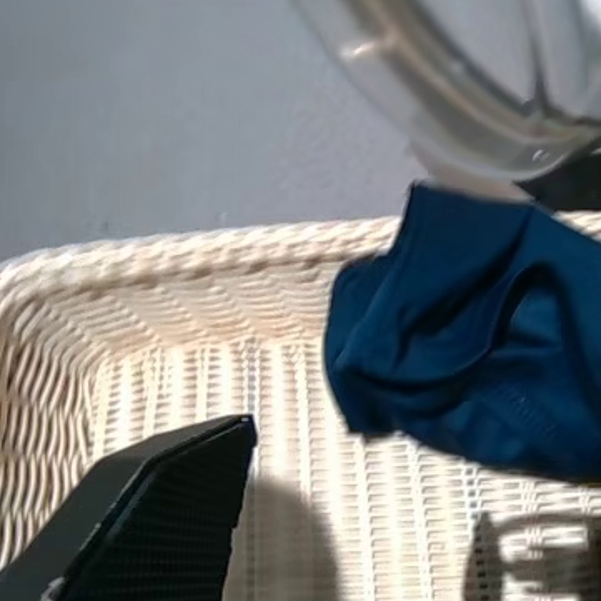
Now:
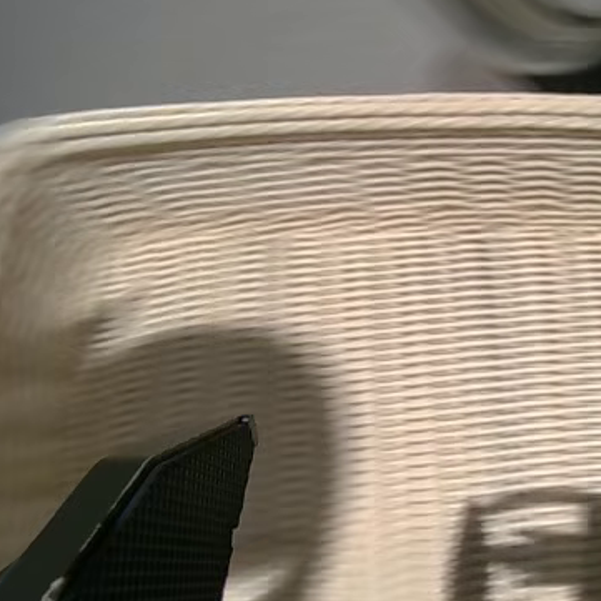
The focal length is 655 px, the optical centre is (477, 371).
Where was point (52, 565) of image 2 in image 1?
on the gripper
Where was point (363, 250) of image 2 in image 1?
hidden
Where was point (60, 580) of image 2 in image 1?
on the gripper
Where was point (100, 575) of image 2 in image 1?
on the gripper
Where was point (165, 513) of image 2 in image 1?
on the gripper
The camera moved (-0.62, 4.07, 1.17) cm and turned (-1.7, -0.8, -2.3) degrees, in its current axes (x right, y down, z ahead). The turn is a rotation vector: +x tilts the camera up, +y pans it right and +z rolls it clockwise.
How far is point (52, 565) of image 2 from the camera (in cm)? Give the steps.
In image 1: it moves with the camera, so can't triangulate
Estimated depth ≈ 6.4 cm
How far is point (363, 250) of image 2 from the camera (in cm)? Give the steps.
In image 1: hidden, so can't triangulate
Estimated depth ≈ 31.9 cm
